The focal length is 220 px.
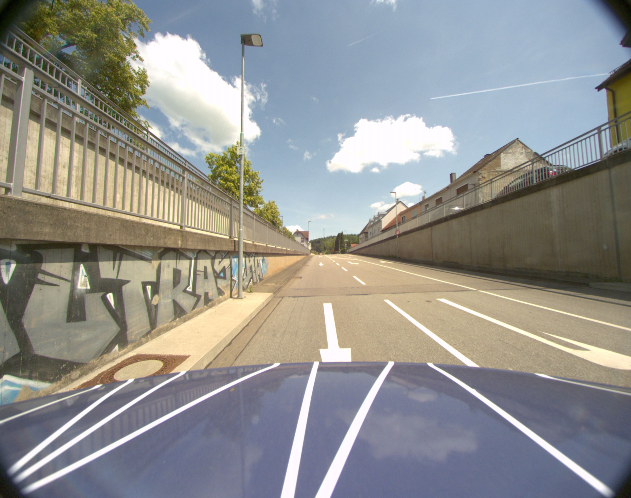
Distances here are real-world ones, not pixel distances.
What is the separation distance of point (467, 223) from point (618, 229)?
755 centimetres

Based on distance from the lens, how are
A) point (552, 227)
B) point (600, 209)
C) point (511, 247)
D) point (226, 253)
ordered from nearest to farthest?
1. point (226, 253)
2. point (600, 209)
3. point (552, 227)
4. point (511, 247)

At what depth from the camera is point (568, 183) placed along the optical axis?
8.72 metres

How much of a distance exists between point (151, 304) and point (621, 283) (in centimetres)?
1322

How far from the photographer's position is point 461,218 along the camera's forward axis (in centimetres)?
1541

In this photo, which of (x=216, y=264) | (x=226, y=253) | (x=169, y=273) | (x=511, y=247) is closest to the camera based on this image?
(x=169, y=273)

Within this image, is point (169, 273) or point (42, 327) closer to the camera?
point (42, 327)

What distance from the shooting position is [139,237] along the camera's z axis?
124 inches

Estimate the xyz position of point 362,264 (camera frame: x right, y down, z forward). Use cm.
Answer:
(451, 132, 2179)

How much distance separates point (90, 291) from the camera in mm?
2588

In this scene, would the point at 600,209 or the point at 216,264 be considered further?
the point at 600,209

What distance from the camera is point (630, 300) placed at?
20.0 ft

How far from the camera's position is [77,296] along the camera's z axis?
2.43 m

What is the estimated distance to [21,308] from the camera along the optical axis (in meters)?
1.99

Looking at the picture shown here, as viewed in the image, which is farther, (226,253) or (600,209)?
(600,209)

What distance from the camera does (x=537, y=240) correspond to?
10.1 m

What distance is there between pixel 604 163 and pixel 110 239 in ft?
46.0

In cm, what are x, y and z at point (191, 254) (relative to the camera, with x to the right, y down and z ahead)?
(-249, 5, 441)

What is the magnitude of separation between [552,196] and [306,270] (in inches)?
576

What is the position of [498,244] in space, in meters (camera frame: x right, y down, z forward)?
(10.11, -0.37, 12.29)

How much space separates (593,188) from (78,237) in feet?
45.6

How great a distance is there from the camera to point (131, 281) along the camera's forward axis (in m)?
3.14

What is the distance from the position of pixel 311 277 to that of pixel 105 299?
10935mm
